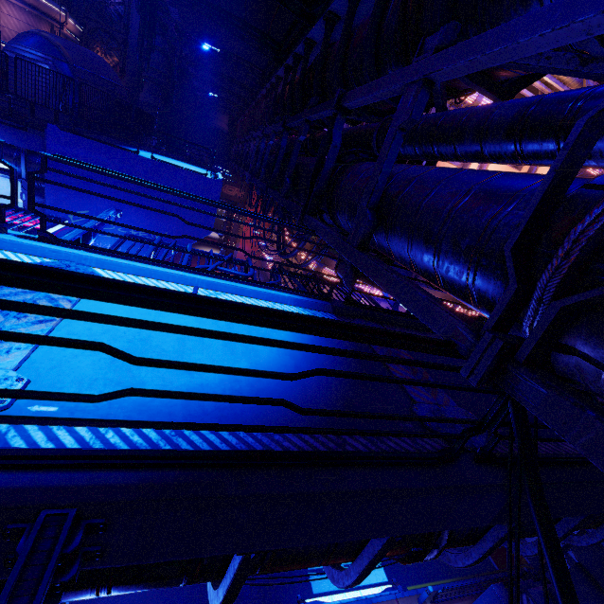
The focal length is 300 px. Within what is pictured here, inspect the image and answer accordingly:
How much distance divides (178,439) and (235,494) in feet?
2.29

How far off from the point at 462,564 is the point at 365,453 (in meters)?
3.47

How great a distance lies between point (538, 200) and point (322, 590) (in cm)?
1679

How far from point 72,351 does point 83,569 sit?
1.77m

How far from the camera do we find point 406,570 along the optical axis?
14.6m

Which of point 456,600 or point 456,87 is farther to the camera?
point 456,600

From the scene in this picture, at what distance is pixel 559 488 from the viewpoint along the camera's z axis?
3.31 meters

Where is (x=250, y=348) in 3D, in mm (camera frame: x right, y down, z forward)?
(-669, 611, 3946)

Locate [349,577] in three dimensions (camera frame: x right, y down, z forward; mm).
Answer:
(564, 3228, 3553)

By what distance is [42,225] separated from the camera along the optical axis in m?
4.39

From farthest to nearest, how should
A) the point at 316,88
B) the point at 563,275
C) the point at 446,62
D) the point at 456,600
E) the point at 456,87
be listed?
the point at 456,600 → the point at 316,88 → the point at 456,87 → the point at 446,62 → the point at 563,275

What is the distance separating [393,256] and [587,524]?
5741 mm

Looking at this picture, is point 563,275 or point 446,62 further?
point 446,62

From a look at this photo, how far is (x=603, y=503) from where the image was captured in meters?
3.87

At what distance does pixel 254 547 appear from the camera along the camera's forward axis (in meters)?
2.33

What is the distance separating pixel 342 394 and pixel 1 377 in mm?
3187

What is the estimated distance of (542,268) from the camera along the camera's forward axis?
6.48 ft

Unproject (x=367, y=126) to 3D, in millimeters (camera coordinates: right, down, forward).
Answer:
(1454, -3866, 6672)

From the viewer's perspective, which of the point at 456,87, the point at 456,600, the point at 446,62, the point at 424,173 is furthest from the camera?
the point at 456,600

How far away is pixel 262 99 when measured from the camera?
58.0 ft

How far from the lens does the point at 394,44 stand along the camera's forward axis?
187 inches

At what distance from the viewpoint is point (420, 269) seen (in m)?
3.53
